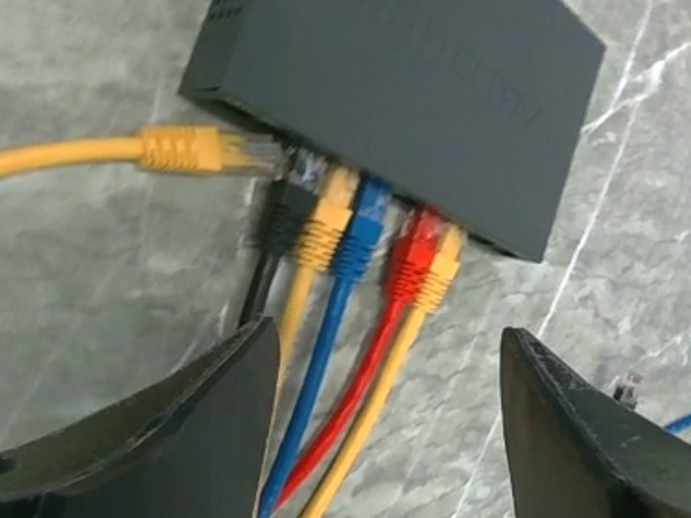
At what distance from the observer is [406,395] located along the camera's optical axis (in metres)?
0.287

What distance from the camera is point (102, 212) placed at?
0.668ft

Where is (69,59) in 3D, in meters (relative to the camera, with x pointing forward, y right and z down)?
(0.193, -0.071, -0.052)

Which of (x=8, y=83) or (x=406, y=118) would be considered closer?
(x=8, y=83)

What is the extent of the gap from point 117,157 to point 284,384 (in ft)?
0.312

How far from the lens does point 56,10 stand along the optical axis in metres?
0.190

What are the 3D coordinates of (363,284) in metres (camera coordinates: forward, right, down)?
(0.265, 0.007, 0.009)

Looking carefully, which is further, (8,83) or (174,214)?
(174,214)

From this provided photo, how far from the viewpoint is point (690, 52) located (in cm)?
39.8

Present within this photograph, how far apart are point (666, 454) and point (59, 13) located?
6.98 inches

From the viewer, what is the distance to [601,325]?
0.374 m

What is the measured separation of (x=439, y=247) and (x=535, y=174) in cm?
5.2

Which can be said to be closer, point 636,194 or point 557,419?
point 557,419

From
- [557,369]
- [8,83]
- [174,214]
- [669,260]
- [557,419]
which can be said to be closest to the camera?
[557,419]

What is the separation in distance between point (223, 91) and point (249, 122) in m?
0.032

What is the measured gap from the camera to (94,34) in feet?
0.643

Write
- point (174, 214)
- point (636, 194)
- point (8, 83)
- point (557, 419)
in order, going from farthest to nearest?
point (636, 194)
point (174, 214)
point (8, 83)
point (557, 419)

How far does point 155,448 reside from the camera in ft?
0.282

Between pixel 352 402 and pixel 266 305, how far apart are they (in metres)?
0.051

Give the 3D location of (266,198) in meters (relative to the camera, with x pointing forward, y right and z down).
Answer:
(0.235, -0.025, -0.020)

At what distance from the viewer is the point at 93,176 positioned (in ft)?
0.659

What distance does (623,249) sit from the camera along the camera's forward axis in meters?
0.380

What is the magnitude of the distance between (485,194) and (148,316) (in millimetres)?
125
